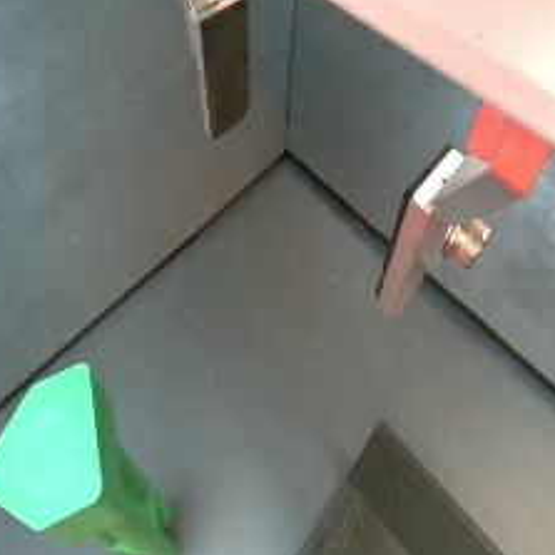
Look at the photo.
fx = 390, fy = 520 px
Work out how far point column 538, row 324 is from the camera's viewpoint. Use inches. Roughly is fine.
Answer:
12 in from the camera.
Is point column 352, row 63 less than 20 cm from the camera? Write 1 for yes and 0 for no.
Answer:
0
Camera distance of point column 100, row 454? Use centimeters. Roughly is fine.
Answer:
About 13 cm from the camera.
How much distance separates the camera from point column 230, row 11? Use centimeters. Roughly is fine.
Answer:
It's 12 cm away.
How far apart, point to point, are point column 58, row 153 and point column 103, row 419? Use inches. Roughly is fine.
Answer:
Straight line: 9 in.
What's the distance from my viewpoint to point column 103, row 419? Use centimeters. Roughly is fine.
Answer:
Depth: 15 cm.
